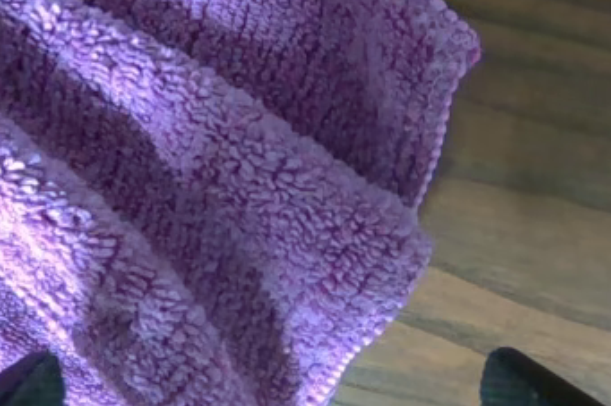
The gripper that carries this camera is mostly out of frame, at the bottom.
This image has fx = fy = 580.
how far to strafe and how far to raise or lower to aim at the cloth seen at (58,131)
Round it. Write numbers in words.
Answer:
Four centimetres to the left, then three centimetres up
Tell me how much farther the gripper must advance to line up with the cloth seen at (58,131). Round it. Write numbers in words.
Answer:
Three centimetres
